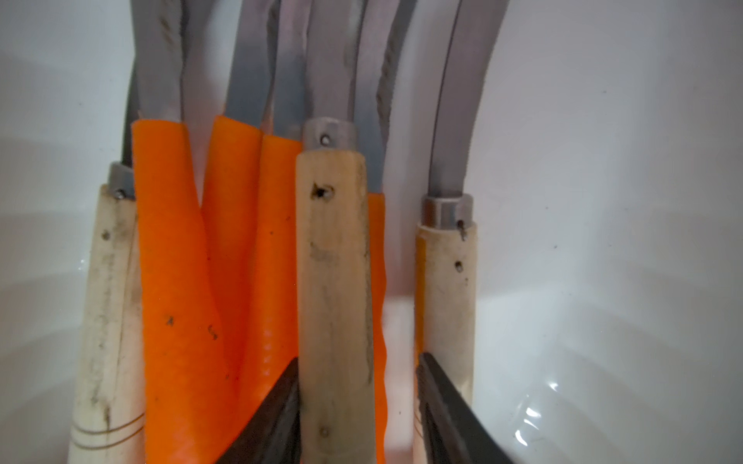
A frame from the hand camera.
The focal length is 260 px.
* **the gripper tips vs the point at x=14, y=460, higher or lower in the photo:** higher
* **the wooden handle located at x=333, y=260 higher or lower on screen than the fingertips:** higher
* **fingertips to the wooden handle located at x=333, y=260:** 2 in
